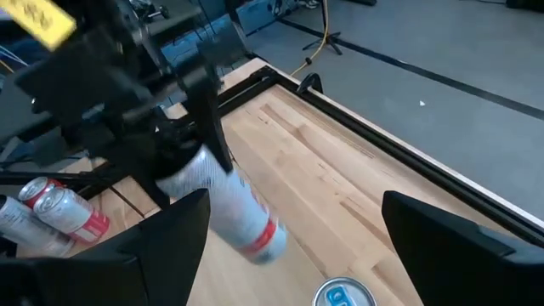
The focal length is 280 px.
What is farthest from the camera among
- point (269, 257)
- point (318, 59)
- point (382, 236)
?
point (318, 59)

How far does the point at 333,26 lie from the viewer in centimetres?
284.1

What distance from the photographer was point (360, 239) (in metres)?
0.43

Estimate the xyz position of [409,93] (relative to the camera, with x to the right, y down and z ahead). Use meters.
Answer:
(0.914, -0.413, 1.897)

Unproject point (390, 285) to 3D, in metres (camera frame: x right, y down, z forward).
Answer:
(0.157, 0.183, 0.378)

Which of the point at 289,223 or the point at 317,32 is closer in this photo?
the point at 289,223

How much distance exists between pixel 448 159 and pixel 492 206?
1231 mm

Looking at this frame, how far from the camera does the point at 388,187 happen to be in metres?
0.48

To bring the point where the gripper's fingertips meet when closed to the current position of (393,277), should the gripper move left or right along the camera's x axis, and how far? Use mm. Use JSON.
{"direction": "right", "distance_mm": 153}

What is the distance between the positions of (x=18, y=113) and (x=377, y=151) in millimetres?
1164

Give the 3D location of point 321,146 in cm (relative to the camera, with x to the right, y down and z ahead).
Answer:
(9.4, -1.3, 58.1)

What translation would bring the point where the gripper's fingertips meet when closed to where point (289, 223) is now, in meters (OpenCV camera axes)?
(0.011, 0.105, 0.370)

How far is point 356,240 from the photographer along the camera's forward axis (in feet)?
1.41

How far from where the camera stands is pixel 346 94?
205.1 cm

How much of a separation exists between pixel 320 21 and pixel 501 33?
1595 millimetres

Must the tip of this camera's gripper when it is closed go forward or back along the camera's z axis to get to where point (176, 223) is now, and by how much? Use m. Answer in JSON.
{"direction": "back", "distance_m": 0.034}

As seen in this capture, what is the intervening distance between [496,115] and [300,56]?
1.60 meters

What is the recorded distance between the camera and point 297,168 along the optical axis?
55.6 centimetres

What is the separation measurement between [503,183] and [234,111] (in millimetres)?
1357

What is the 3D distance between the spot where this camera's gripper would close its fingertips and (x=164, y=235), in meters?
0.06

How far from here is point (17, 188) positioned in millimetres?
551

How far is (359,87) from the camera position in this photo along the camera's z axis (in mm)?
2068

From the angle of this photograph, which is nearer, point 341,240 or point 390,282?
point 390,282

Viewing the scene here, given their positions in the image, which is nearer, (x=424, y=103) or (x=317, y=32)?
(x=424, y=103)

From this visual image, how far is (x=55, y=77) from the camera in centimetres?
14.0

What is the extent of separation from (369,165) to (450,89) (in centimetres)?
168.6

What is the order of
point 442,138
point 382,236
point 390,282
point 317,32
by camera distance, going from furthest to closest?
point 317,32, point 442,138, point 382,236, point 390,282
